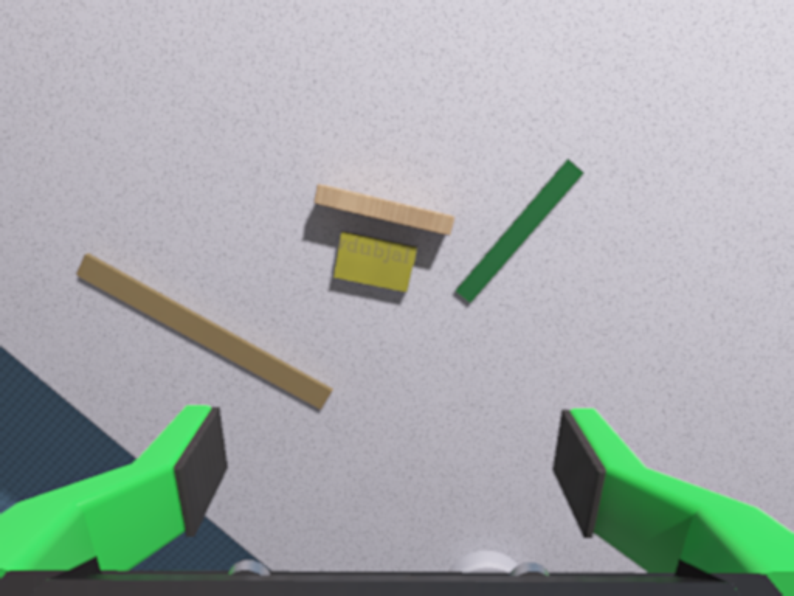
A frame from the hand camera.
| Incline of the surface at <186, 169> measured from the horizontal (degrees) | 0 |
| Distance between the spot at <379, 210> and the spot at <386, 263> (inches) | 2 |
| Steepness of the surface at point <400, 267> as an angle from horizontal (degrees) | 0 |
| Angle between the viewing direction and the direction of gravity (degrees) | 13 |
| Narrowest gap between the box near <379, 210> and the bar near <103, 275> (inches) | 6 |
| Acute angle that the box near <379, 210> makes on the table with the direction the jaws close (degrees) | 12 |
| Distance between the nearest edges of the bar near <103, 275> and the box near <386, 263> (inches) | 4 |
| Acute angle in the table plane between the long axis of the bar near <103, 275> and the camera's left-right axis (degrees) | 31 |
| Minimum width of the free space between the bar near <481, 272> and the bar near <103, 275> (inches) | 6 |
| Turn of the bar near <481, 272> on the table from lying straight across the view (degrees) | 51 |
